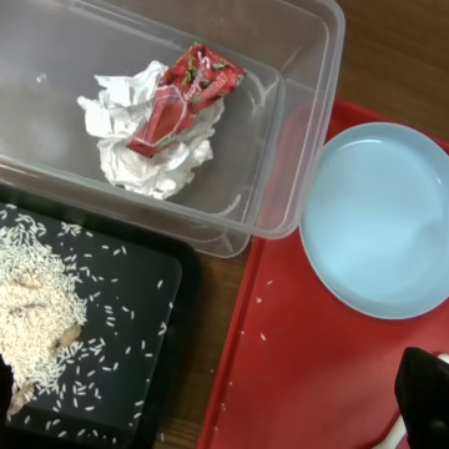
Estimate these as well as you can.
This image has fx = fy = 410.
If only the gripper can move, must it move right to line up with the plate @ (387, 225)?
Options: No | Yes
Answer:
Yes
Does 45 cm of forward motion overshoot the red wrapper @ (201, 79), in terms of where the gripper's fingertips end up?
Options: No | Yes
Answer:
Yes
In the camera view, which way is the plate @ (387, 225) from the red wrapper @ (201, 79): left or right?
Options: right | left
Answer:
right
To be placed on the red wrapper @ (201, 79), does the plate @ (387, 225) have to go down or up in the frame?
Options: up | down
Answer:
up
